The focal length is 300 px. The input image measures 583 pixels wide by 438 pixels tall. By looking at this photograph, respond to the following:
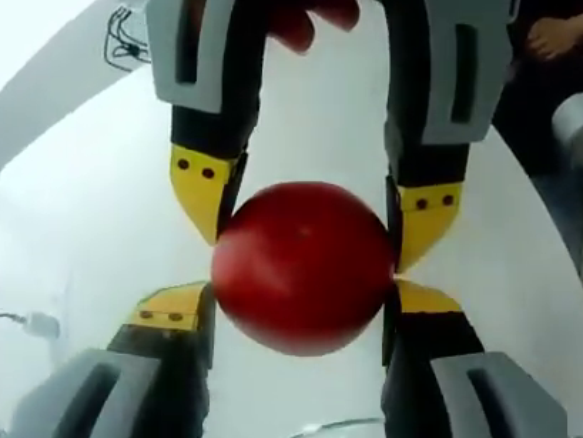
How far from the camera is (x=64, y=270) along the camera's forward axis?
35.9cm

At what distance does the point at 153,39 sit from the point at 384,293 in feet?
0.383

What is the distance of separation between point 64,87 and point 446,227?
4.417ft

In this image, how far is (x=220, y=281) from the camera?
0.113 m

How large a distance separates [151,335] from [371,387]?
7.51 inches

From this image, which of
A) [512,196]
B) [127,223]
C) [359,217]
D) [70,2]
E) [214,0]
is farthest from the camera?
[70,2]

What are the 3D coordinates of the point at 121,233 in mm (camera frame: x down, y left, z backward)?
(28, 218, -348)

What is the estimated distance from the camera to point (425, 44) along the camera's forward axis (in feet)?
0.194

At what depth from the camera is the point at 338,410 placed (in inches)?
8.03

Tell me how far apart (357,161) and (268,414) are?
0.246m

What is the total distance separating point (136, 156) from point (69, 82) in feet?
2.971

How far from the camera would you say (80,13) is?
65.2 cm

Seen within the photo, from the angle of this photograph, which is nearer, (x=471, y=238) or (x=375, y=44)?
(x=471, y=238)

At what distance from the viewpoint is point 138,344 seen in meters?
0.070

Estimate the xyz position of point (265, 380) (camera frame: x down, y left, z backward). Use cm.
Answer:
(13.9, 2.0, -23.1)

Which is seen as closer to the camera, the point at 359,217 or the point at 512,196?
the point at 359,217

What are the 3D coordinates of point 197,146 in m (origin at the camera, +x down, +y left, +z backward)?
(-0.023, 0.030, -0.091)

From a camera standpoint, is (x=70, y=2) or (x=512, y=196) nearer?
(x=512, y=196)

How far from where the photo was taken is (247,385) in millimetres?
233

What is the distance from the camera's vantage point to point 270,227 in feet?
0.355

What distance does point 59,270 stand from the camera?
0.363 m

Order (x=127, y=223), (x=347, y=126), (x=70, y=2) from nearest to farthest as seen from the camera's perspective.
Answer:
(x=347, y=126), (x=127, y=223), (x=70, y=2)

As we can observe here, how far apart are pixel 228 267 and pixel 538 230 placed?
25.0cm
